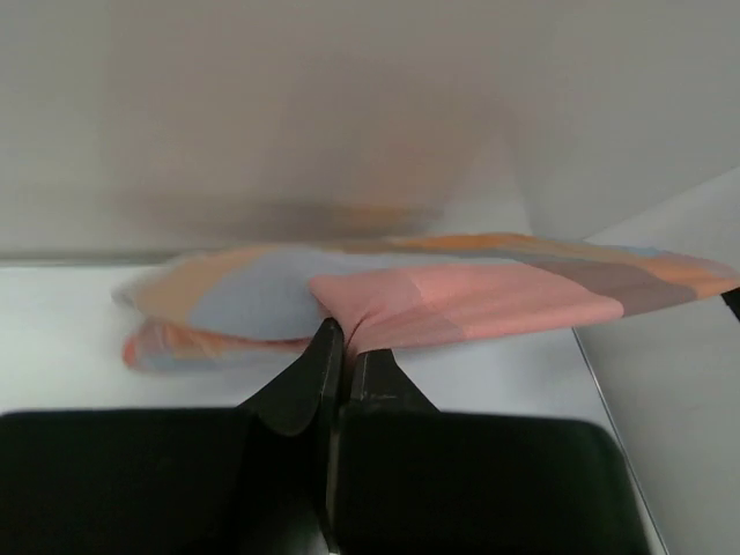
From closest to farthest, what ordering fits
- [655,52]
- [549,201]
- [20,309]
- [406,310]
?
[406,310] → [655,52] → [20,309] → [549,201]

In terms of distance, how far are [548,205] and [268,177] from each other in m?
0.420

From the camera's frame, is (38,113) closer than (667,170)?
Yes

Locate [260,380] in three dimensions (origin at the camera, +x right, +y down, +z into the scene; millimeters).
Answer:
(-120, 109, 499)

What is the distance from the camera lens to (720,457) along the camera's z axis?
0.742 meters

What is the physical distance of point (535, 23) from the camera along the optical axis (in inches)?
10.78

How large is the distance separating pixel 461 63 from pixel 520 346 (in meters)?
0.567

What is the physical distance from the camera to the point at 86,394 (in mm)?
410

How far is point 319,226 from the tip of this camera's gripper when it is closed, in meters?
0.357

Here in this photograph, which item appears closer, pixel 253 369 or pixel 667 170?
pixel 253 369

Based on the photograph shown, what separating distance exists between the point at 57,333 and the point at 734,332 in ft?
3.030

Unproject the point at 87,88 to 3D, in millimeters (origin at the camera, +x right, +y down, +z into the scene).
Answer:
(-148, -101, 236)

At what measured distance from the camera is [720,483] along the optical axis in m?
0.744

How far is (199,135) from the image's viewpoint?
0.974 feet

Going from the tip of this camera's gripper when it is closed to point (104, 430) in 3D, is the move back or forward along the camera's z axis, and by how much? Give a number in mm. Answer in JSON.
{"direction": "back", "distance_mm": 116}

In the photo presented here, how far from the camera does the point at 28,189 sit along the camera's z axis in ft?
0.997

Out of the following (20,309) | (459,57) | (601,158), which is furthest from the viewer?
(601,158)

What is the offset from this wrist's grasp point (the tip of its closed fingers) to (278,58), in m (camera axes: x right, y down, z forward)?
(-0.045, -0.140, 0.100)

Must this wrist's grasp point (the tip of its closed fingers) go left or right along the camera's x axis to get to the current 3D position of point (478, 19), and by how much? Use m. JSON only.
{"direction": "right", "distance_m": 0.068}

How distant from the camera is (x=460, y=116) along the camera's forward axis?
35.3 cm

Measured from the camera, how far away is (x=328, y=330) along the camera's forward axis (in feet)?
0.437

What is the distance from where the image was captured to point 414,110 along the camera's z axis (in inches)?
13.02

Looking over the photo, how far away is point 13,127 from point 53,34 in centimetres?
7.7

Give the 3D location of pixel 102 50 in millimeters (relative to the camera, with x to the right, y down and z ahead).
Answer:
(-129, -112, 217)

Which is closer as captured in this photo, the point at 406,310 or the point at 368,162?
the point at 406,310

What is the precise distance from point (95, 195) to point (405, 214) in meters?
0.310
